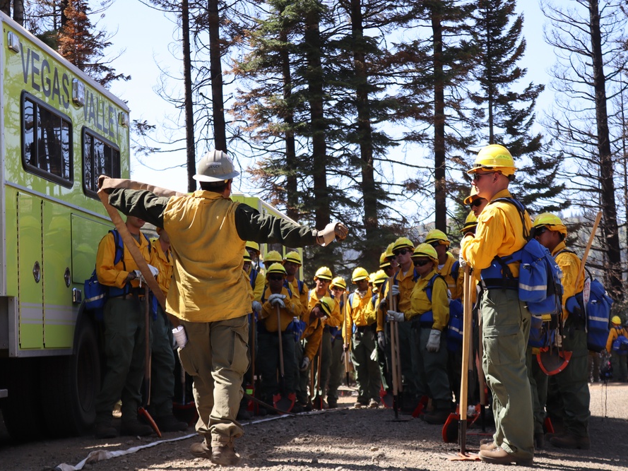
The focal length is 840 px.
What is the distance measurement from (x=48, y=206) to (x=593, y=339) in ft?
17.8

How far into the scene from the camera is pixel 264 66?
25026 millimetres

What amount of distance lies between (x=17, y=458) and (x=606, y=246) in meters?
25.6

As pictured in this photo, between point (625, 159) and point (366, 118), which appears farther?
point (625, 159)

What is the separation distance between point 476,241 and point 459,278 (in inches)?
165

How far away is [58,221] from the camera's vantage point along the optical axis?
8264 mm

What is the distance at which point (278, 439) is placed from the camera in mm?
7991

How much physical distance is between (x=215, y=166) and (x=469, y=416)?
424 cm

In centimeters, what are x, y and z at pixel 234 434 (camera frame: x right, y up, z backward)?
(-56, -141, -599)

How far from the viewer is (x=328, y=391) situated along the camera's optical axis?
14962 millimetres

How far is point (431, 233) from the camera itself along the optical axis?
36.9ft

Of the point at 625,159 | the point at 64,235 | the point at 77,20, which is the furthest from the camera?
the point at 625,159

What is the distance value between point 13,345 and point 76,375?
151 centimetres

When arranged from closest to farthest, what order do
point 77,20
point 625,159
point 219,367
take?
point 219,367
point 77,20
point 625,159

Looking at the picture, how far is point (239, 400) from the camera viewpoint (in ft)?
20.2

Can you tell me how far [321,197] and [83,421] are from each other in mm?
16312

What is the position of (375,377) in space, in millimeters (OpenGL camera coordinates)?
(1065, -2460, -14637)

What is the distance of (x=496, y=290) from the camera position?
640 centimetres

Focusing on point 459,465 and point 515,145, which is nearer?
point 459,465

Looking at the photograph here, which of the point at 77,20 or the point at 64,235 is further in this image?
the point at 77,20

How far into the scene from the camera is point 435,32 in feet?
86.6

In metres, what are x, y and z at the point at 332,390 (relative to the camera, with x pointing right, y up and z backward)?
(0.33, -2.76, -15.05)

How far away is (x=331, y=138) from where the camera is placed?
24.5 m
